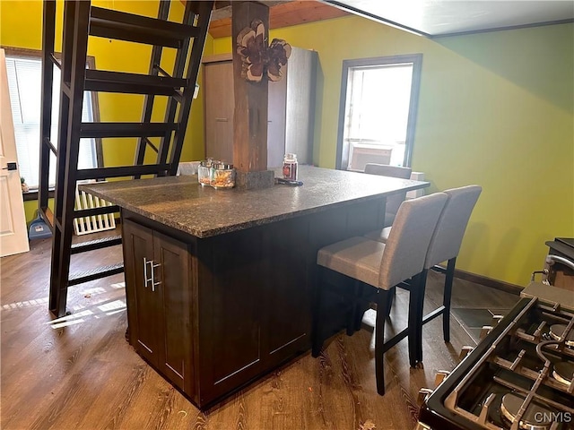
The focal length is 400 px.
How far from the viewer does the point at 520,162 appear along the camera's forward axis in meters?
3.19

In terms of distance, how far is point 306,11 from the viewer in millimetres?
4266

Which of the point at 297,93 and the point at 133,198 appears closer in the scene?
the point at 133,198

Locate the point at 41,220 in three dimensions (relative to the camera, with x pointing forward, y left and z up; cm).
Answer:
(439, 271, -6)

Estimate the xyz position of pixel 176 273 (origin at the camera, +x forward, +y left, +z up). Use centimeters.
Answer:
(183, 51, -27)

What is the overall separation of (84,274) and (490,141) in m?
3.37

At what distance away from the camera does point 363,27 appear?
155 inches

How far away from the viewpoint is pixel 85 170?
96.6 inches

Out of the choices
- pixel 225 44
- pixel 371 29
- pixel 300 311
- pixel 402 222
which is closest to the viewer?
pixel 402 222

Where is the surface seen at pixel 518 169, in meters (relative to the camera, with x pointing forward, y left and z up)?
(3.20, -1.87, 0.37)

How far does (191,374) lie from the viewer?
1.89 meters

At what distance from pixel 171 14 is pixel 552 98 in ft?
14.2

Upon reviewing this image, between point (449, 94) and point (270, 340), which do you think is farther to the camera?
point (449, 94)

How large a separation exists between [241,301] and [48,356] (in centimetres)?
134

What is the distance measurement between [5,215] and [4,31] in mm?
1802

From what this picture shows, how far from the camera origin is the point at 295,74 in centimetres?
421

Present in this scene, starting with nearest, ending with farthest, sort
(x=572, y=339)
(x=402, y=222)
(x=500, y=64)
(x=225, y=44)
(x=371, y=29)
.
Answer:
1. (x=572, y=339)
2. (x=402, y=222)
3. (x=500, y=64)
4. (x=371, y=29)
5. (x=225, y=44)

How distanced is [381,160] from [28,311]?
11.0 ft

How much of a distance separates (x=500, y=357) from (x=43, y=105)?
2919mm

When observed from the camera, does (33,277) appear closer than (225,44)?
Yes

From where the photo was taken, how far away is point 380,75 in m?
4.06

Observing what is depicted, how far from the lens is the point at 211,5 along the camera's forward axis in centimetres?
241

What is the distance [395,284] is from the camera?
6.62 feet
